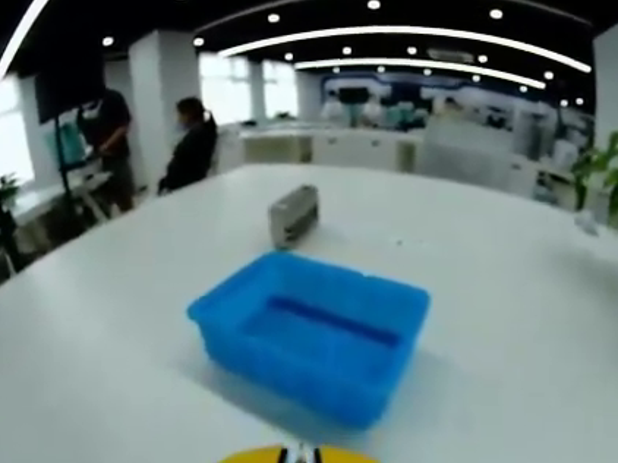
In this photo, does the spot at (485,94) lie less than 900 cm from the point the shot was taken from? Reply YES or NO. YES.
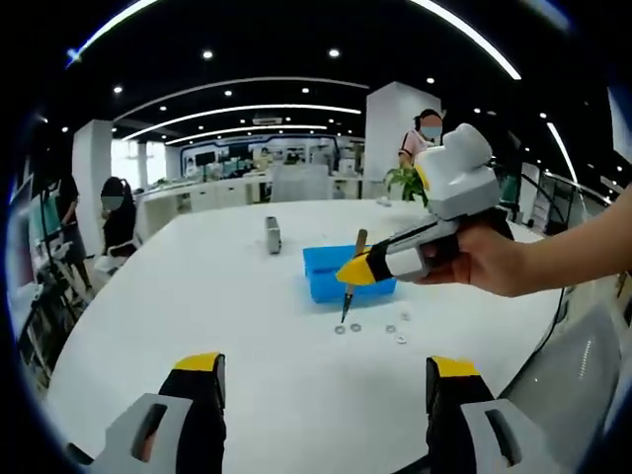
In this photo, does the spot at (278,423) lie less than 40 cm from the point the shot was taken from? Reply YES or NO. YES.
